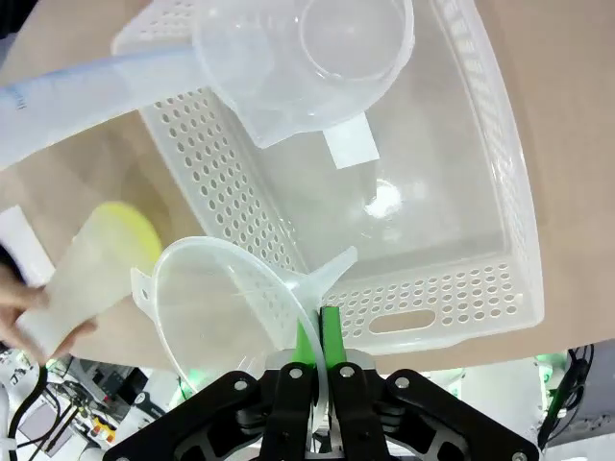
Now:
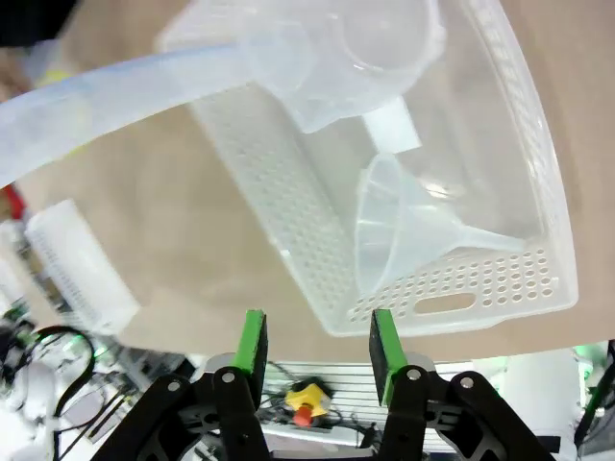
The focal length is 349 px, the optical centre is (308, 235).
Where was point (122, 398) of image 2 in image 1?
[75, 409]
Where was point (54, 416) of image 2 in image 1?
[9, 434]
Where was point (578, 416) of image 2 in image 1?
[540, 418]
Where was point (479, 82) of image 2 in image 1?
[443, 91]
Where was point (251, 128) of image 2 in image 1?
[199, 136]
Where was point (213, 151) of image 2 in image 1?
[160, 159]
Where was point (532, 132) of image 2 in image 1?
[498, 144]
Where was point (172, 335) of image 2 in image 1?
[123, 347]
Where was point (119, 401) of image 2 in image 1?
[73, 413]
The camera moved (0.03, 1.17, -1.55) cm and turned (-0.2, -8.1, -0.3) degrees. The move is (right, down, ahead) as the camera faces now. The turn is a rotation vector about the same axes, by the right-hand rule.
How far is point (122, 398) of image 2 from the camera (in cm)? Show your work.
In image 1: (75, 409)
Lens distortion: too large to triangulate
Estimated depth ≈ 189.8 cm
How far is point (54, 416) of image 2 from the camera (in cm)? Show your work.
In image 1: (9, 434)
Lens distortion: too large to triangulate
Estimated depth ≈ 54.4 cm
